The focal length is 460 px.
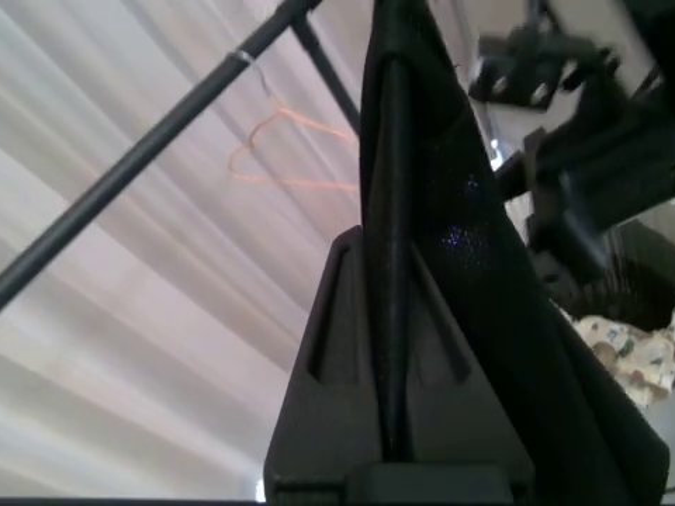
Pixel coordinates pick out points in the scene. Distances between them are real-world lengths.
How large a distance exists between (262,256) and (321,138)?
36.1 centimetres

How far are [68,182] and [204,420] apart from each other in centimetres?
69.5

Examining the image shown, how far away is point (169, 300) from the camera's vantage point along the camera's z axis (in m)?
1.064

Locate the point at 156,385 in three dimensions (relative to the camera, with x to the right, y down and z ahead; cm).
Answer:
(-43.8, 32.2, 109.4)

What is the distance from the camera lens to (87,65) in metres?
0.850

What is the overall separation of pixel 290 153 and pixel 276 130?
0.074 m

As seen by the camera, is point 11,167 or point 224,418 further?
point 224,418

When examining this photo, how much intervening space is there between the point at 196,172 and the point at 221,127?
0.393ft

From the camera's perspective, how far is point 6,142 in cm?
78.5

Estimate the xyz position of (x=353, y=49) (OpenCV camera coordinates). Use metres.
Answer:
(0.043, -0.551, 1.236)

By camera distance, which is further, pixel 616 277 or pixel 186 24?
pixel 616 277

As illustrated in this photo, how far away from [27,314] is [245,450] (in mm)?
708

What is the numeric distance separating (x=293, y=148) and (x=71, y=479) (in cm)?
94.2

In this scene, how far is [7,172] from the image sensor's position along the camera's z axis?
2.594ft

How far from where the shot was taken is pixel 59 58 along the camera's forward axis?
81.8cm

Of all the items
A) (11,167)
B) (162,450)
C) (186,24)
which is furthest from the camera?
(162,450)

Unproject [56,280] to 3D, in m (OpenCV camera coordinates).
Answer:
(-0.554, 0.054, 0.886)

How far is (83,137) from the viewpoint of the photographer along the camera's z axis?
0.862 m

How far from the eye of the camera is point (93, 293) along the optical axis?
37.08 inches

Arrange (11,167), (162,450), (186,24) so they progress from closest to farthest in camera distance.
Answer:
(11,167), (186,24), (162,450)

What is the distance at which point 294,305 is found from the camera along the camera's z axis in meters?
1.313

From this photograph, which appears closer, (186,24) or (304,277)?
(186,24)

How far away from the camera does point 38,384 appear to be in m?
0.912
